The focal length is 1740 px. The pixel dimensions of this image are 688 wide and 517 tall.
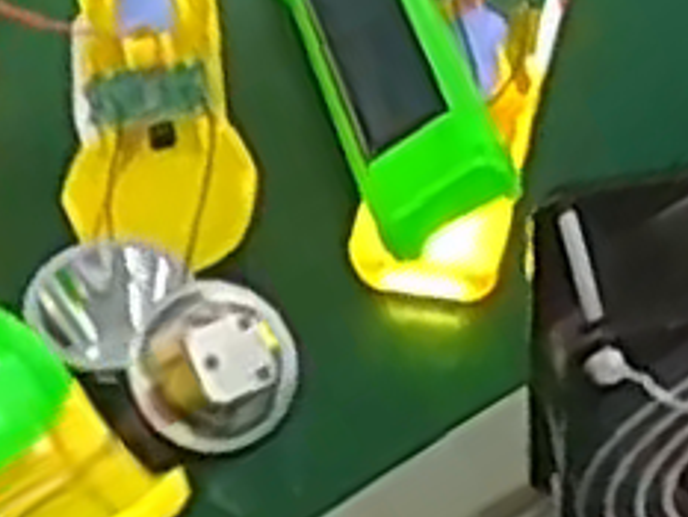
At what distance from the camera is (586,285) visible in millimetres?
345

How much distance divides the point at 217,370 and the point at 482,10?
153 mm

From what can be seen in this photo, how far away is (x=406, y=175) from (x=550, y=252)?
0.126 metres

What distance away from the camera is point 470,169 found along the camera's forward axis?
46.8 cm

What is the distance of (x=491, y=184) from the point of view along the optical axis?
467mm

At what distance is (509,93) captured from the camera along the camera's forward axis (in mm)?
519

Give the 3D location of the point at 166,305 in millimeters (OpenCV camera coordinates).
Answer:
(-46, 13, 468)

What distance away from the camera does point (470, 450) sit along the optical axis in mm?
438

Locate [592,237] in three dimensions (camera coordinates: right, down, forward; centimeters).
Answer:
(5.1, -0.4, 35.6)

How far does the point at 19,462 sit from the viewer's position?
445 millimetres

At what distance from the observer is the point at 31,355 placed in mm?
432

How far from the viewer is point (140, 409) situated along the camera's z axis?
0.459 metres

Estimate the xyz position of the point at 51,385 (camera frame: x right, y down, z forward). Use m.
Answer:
(-0.070, 0.031, 0.433)

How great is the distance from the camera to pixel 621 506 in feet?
1.247
